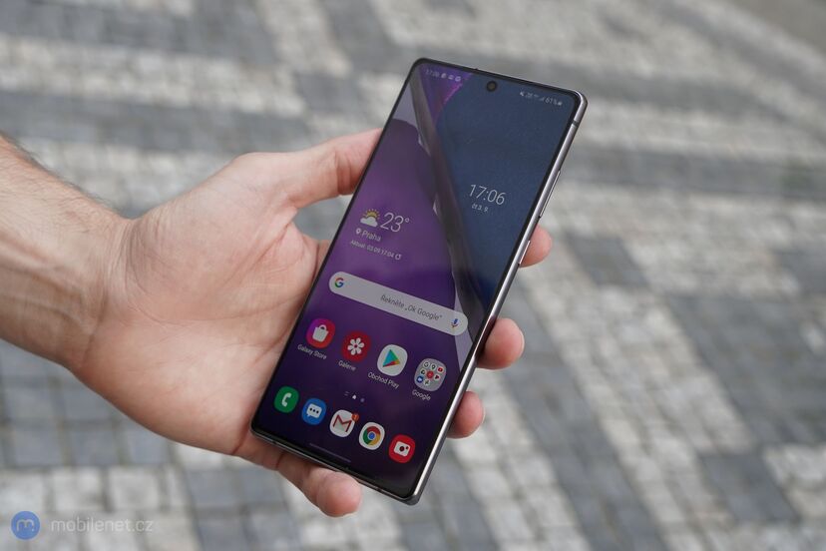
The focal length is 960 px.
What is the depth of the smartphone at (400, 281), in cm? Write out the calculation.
Edge pixels: (499, 76), (330, 469)
Physical span across the view ≈ 16.1 cm
Span in pixels = √((499 − 330)² + (469 − 76)²) = 428 px
Distance = focal length × physical span ÷ span in pixels = 960 × 16.1 ÷ 428 = 36.1 cm
